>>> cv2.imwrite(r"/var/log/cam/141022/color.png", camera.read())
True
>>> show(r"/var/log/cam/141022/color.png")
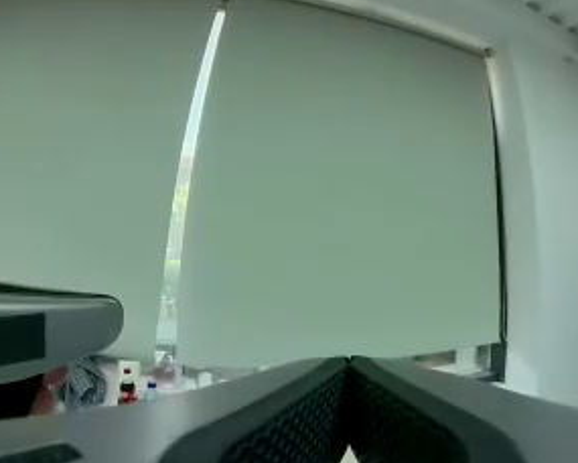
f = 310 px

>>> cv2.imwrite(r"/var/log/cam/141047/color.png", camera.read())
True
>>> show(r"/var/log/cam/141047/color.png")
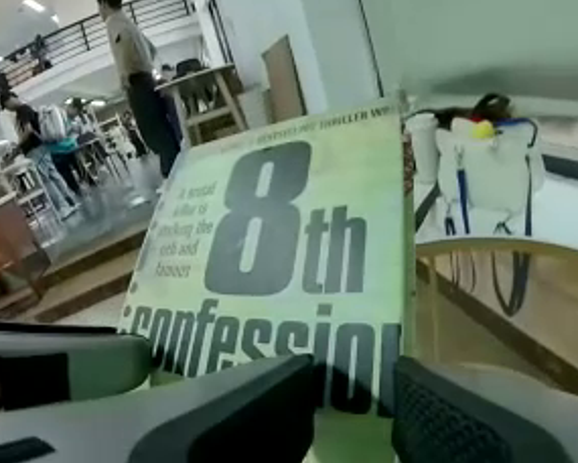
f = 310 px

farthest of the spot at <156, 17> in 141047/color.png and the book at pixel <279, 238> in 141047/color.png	The spot at <156, 17> in 141047/color.png
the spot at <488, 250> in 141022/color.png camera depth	154 centimetres
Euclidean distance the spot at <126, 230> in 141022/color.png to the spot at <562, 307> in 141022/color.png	230 centimetres
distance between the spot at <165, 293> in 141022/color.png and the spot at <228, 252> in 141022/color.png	32 centimetres
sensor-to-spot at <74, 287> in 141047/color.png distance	192 centimetres
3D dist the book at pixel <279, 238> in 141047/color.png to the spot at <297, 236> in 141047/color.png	1 centimetre
